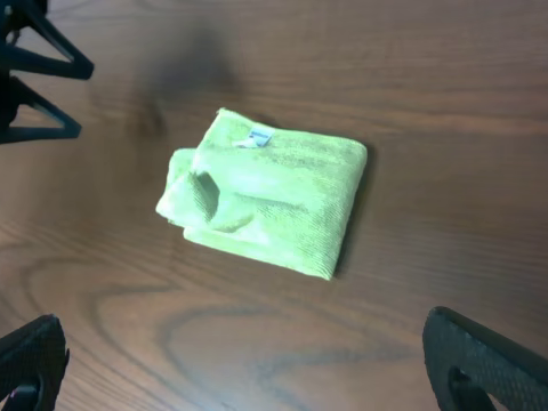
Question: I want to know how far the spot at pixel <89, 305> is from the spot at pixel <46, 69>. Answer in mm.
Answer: 225

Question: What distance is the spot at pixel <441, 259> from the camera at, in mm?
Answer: 280

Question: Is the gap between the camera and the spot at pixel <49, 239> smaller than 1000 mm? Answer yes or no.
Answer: yes

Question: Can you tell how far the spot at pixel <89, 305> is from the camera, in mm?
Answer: 350

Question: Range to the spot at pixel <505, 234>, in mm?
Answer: 276

